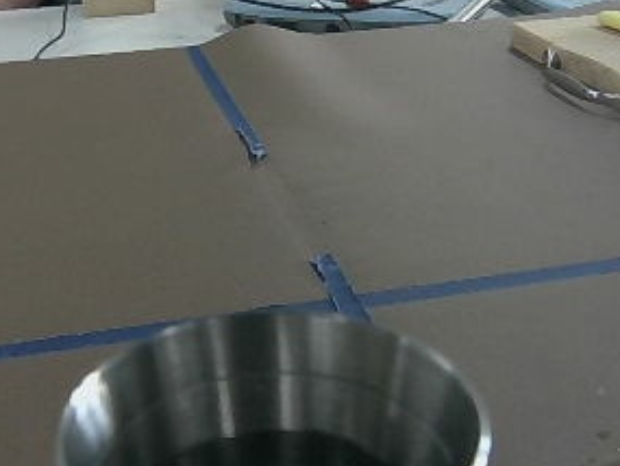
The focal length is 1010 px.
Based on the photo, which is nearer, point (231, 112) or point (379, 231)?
point (379, 231)

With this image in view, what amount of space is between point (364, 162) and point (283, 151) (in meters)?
0.045

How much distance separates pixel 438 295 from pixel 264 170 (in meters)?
0.148

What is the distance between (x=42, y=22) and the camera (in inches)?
50.17

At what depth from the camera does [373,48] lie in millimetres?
707

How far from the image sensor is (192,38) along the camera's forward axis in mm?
1188

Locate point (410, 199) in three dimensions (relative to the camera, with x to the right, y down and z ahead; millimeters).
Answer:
(46, -16, 466)

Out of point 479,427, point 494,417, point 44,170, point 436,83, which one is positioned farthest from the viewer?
point 436,83

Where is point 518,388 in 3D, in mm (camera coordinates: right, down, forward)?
(66, 49, 326)

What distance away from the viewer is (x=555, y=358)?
0.342m

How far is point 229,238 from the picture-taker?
432mm

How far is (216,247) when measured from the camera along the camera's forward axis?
425 mm

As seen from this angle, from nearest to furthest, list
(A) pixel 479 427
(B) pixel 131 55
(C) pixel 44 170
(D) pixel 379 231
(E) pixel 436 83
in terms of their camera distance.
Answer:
(A) pixel 479 427, (D) pixel 379 231, (C) pixel 44 170, (E) pixel 436 83, (B) pixel 131 55

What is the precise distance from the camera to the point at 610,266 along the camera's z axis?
402 millimetres

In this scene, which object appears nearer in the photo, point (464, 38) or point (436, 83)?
point (436, 83)

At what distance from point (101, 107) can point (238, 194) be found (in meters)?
0.169

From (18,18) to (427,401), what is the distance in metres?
1.264

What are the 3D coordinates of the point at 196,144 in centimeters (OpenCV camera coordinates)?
(-6.1, -4.7, 54.1)

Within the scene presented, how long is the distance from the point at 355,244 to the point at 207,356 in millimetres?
293

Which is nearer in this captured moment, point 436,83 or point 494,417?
point 494,417

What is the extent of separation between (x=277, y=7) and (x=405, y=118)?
0.627 meters

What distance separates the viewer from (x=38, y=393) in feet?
1.076

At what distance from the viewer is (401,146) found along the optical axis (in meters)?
0.529
